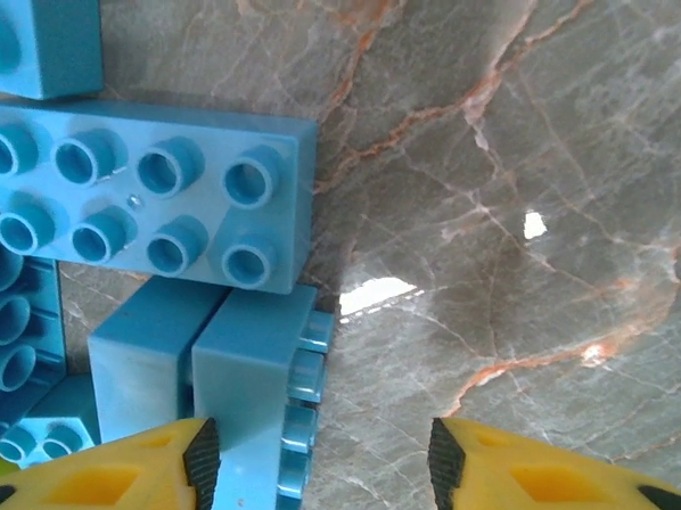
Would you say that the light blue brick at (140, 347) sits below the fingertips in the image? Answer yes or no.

No.

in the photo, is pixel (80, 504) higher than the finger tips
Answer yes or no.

No.

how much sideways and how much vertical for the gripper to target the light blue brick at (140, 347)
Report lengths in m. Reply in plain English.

That's 0.036 m left and 0.021 m up.

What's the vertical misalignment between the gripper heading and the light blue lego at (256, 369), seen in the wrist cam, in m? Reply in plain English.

Jog 0.019 m up.

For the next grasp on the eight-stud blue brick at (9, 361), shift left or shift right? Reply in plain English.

My answer: left.

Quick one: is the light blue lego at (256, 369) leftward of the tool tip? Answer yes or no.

yes

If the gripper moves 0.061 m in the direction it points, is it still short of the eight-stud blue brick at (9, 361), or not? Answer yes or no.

no

